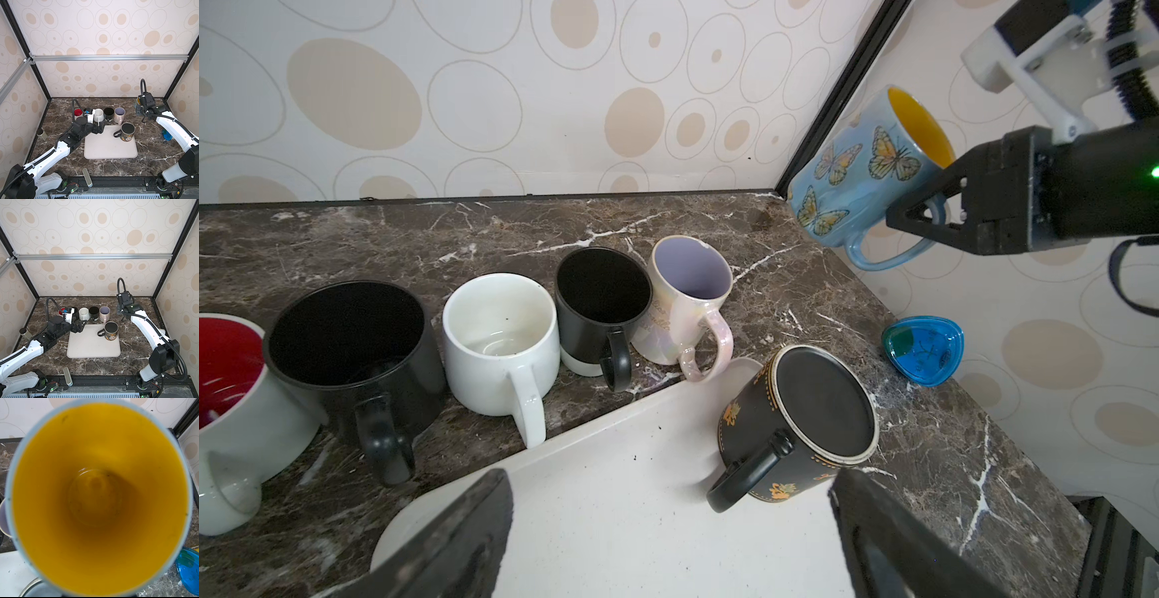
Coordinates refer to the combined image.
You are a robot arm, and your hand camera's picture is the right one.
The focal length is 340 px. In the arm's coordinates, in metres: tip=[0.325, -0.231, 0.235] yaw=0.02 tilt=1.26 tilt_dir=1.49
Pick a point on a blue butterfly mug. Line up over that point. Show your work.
Blue butterfly mug: at (869, 170)
Going straight down, the gripper lands at: (577, 590)
Error right in the image ≈ 0.158 m
Error up in the image ≈ 0.229 m
Image right, in the arm's axes = (cos(yaw), sin(yaw)) = (cos(0.02), sin(0.02)) = (1.000, 0.020)
Image up, in the arm's axes = (-sin(yaw), cos(yaw)) = (-0.020, 1.000)
Move = error right × image right + error up × image up = 0.158 × (1.000, 0.020) + 0.229 × (-0.020, 1.000) = (0.153, 0.232) m
New position = tip + move = (0.325, -0.231) + (0.153, 0.232) = (0.478, 0.001) m
Distance to move = √(0.153² + 0.232²) = 0.278 m
Already lined up (within 0.02 m)? 0.278 ≥ 0.02, so no
